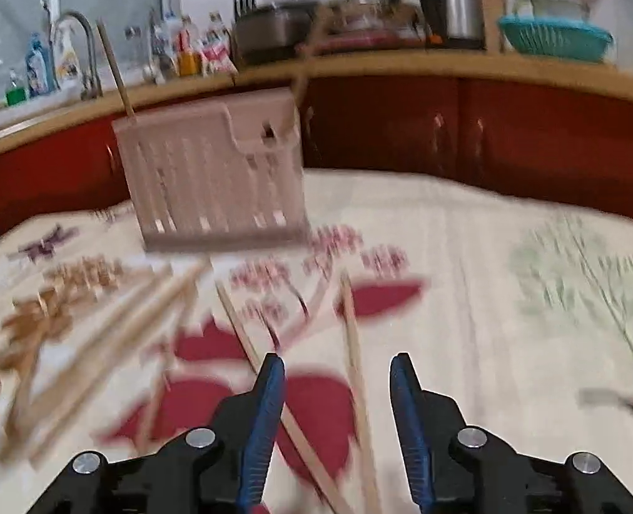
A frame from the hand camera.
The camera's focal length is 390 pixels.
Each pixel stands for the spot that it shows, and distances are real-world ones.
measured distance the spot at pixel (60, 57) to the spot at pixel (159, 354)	59.1 inches
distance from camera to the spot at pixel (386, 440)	7.0 inches
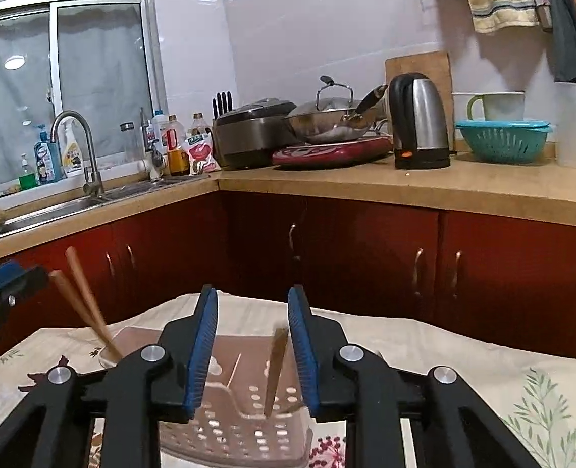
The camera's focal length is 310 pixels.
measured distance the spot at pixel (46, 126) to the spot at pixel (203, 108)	30.3 inches
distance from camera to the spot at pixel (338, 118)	33.8 inches
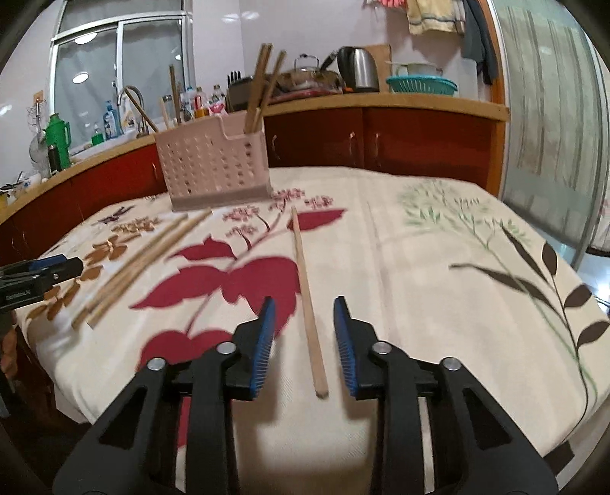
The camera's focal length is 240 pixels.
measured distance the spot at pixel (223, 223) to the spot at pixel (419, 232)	9.5 inches
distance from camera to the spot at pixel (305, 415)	3.6 inches
